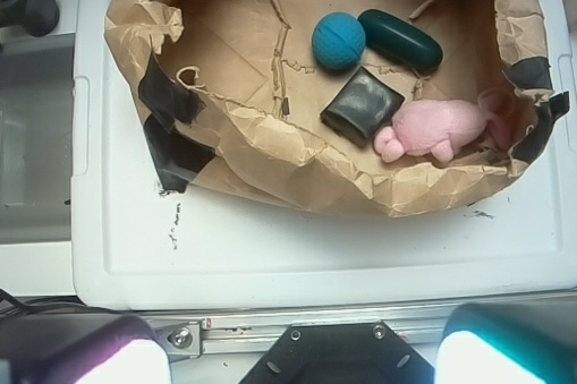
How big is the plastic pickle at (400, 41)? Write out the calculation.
True size ≈ 7.0 cm
Endpoints: (360, 23), (441, 60)
Size in pixels = √((441 - 360)² + (60 - 23)²) = 89 px
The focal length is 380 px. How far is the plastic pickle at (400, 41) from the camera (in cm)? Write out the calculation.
Depth = focal length · true size / size in pixels = 380 · 7.0 / 89 = 29.9 cm
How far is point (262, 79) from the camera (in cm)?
30.6
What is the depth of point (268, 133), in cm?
18.8
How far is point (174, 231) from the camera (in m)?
0.300
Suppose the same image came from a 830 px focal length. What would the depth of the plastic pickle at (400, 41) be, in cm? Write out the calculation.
Depth = focal length · true size / size in pixels = 830 · 7.0 / 89 = 65.3 cm
